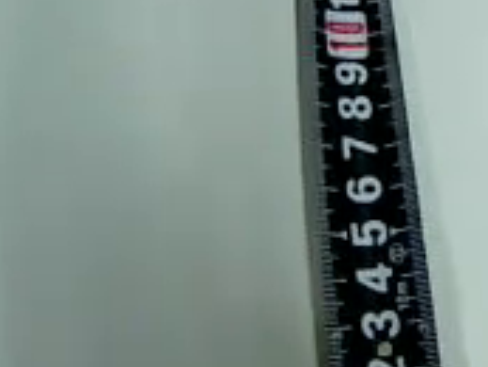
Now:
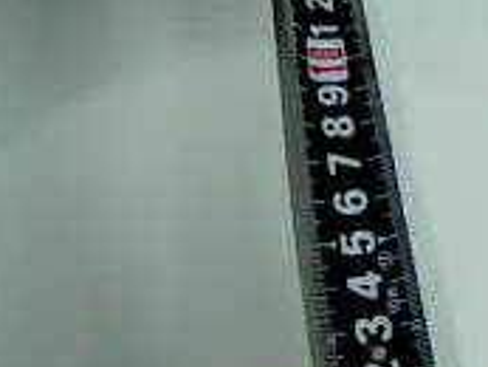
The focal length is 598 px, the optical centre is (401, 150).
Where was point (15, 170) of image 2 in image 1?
out of view
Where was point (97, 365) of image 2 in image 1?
[110, 73]
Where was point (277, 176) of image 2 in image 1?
out of view
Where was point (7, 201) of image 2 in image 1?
out of view
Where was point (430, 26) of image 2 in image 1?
out of view
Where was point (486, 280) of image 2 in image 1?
out of view
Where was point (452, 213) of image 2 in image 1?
out of view
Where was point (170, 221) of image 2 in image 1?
out of view
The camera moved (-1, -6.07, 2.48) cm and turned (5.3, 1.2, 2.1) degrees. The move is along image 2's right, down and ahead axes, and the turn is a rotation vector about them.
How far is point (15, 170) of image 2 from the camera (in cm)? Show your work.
In image 1: out of view, so can't triangulate
Estimated depth: about 15.8 cm
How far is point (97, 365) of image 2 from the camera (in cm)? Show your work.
In image 1: (110, 73)
Lens distortion: too large to triangulate
Estimated depth: about 13.5 cm
